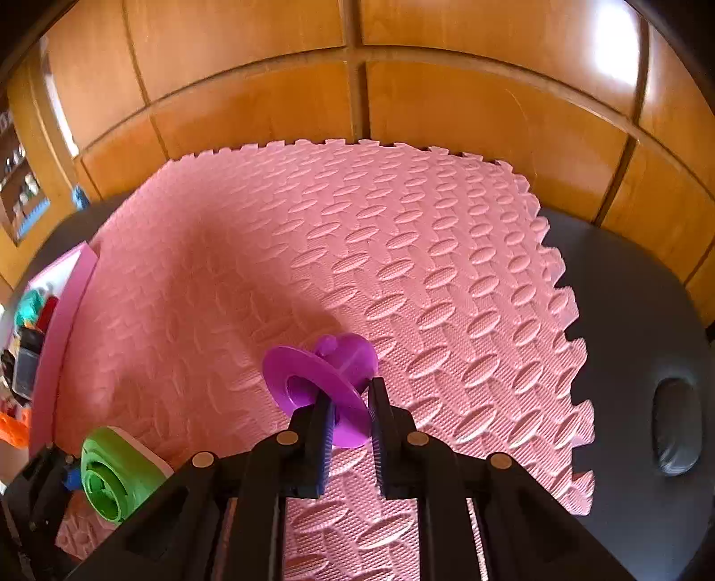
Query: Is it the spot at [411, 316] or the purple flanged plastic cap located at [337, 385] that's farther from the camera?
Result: The spot at [411, 316]
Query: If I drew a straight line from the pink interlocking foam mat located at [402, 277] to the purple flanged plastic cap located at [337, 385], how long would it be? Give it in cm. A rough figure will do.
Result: 11cm
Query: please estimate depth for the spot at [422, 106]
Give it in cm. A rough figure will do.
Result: 26cm
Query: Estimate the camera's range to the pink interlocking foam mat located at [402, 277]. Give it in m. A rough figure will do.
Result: 0.18m
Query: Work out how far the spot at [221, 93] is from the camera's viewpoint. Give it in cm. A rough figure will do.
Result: 28cm
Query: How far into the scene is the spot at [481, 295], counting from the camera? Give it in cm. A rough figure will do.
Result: 17cm
